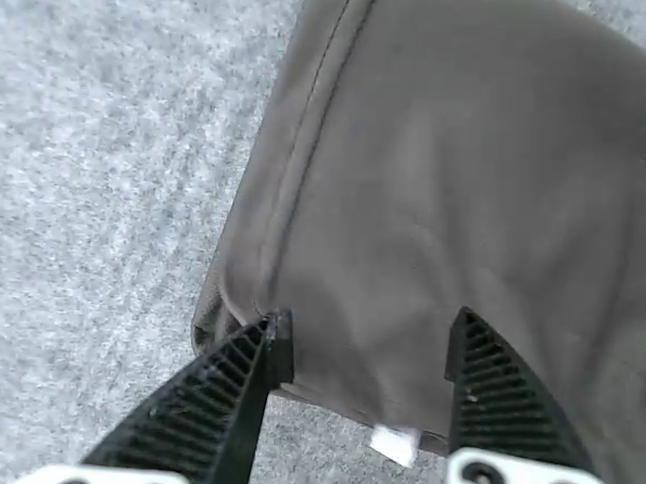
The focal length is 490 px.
distance camera the shirt seen at column 431, row 182
I need it in millimeters. Just the number. -> 152
How far is point column 361, row 185 from where the picture was taken in millimeters? Just the number. -> 152
From where this photo was taken, how far away is point column 486, row 24 in millimeters? Just the number. -> 144
What's the range from the camera to point column 621, row 156 in millimeters? Just the number. -> 154
